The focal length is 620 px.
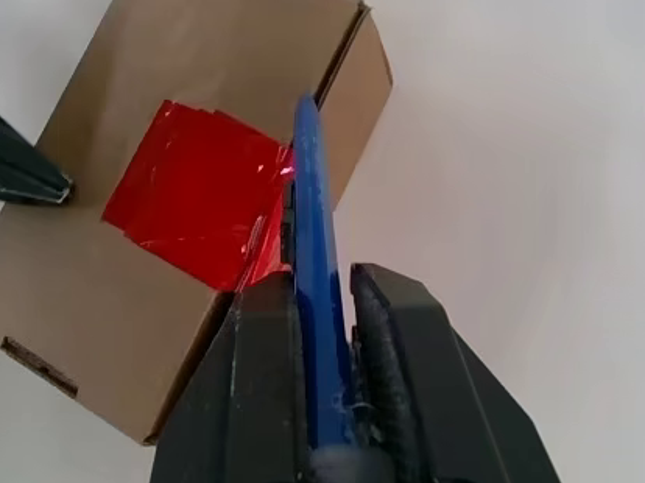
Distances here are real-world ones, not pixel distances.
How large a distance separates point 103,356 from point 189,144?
6.2 cm

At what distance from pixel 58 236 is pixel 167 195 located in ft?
0.124

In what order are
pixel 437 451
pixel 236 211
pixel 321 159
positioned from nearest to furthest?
1. pixel 437 451
2. pixel 321 159
3. pixel 236 211

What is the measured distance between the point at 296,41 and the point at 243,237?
0.056 m

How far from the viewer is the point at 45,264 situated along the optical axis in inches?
6.94

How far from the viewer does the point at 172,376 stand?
152 millimetres

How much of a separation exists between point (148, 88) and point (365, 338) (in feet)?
0.423

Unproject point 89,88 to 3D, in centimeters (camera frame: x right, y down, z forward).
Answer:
(-7.3, -4.8, 18.8)

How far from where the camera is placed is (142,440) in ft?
0.492

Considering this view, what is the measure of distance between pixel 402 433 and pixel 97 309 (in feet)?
0.405

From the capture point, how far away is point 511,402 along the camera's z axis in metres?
0.067

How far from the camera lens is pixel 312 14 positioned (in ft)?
0.552

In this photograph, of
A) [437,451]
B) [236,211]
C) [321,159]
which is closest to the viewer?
[437,451]

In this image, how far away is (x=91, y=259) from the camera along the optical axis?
0.171 metres

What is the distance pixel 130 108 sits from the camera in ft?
0.590

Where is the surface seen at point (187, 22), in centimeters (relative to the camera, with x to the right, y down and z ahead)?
(-4.0, -6.5, 18.0)

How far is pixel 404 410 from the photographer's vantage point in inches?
2.55

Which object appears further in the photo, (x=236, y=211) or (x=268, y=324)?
(x=236, y=211)

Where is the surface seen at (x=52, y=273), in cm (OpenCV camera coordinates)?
(-7.8, 0.9, 17.4)

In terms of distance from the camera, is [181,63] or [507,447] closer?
[507,447]

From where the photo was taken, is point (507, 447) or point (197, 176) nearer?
point (507, 447)

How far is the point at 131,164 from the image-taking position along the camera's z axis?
17.5 cm

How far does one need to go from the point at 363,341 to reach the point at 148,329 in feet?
0.308
